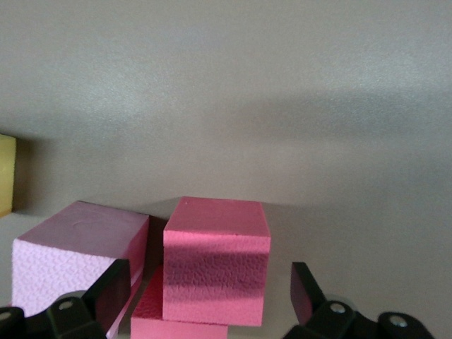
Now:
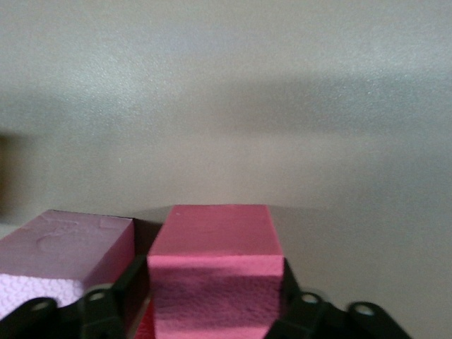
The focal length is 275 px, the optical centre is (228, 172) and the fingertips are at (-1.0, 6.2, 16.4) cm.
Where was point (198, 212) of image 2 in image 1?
[203, 203]
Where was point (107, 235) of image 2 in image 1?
[130, 226]
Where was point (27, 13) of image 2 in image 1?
[53, 41]
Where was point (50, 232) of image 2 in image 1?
[82, 220]
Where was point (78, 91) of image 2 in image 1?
[92, 102]
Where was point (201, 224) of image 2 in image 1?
[205, 212]
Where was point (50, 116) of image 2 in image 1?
[69, 123]
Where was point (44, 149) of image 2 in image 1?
[63, 150]
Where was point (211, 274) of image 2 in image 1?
[213, 249]
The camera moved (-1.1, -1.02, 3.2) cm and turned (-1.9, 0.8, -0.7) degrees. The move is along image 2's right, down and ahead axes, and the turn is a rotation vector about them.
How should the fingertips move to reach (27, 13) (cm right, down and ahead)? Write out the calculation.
Match in image 1: (53, 41)
Lens distortion: small
Without the rotation = (53, 41) rotated by (1.9, -0.8, 0.7) degrees = (46, 26)
Parallax in x = 46 - 27 = 19 px
Pixels from centre = 46 - 228 = -182 px
Depth = (focal length · move right - pixels from centre · move ahead) / parallax = (275 · (-1.1) - (-182) · 3.2) / 19 = (-302.5 - (-582.4)) / 19 = 279.9 / 19 = 14.7 cm
Right of the camera = (x - centre x) · depth / focal length = (27 - 228) · 14.7 / 275 = -10.7 cm
Down from the camera = (y - centre y) · depth / focal length = (13 - 172) · 14.7 / 275 = -8.5 cm
Offset = (right, down, depth) - fingertips = (-10.7, -8.5, 14.7) - (-1.0, 6.2, 16.4) = (-9.7, -14.7, -1.7) cm
If I closed now, would that point be between the fingertips? no
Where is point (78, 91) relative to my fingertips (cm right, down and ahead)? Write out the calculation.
Match in image 1: (92, 102)
Lens distortion: small
Without the rotation = (92, 102) rotated by (1.9, -0.8, 0.7) degrees = (87, 90)
Parallax in x = 87 - 78 = 9 px, too small to triangulate
Estimated depth ≈ 16.1 cm
Right of the camera = (x - centre x) · depth / focal length = (78 - 228) · 16.1 / 275 = -8.8 cm
Down from the camera = (y - centre y) · depth / focal length = (91 - 172) · 16.1 / 275 = -4.7 cm
Offset = (right, down, depth) - fingertips = (-8.8, -4.7, 16.1) - (-1.0, 6.2, 16.4) = (-7.8, -10.9, -0.3) cm
If I closed now, would that point be between the fingertips? no
